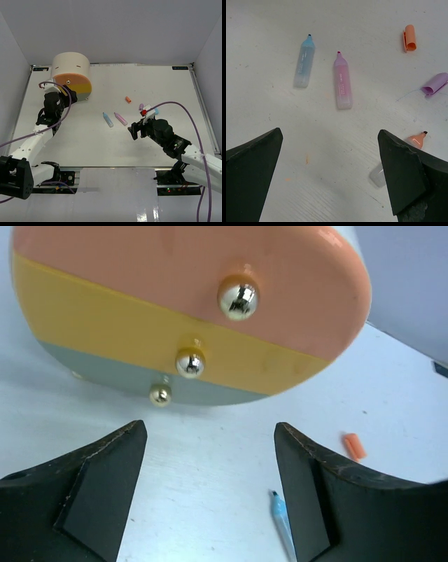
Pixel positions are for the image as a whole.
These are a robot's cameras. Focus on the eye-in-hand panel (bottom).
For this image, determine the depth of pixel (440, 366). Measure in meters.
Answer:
about 0.688 meters
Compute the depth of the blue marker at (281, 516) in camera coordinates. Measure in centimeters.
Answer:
about 33.9 centimeters
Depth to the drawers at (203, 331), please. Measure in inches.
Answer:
about 7.1 inches
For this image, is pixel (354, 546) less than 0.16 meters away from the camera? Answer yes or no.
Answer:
yes
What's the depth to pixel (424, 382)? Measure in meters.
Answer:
about 0.624 meters
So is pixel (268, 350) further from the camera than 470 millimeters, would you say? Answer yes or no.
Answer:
no
